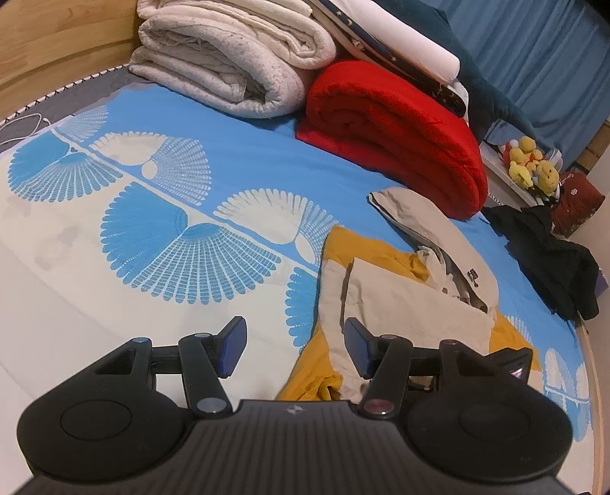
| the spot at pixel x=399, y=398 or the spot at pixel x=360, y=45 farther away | The spot at pixel x=360, y=45 |
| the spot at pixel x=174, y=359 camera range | 3 inches |
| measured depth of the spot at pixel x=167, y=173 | 17 inches |
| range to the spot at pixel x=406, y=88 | 23 inches |
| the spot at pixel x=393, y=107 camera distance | 22 inches |
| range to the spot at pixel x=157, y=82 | 25 inches |
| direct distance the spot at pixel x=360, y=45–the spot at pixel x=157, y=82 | 23 inches |
